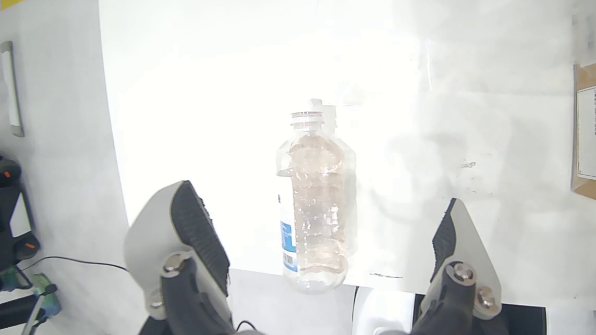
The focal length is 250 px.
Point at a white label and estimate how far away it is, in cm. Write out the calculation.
Location: (286, 195)
Edge pixels: (284, 177), (290, 274)
Apparent span = √((290 − 284)² + (274 − 177)²) = 97 px
Actual span ≈ 9.4 cm
Distance from the camera = focal length × actual span / apparent span = 250 × 9.4 / 97 = 24.2 cm
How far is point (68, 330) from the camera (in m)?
1.46
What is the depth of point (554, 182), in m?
0.23
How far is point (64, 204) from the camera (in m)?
1.22
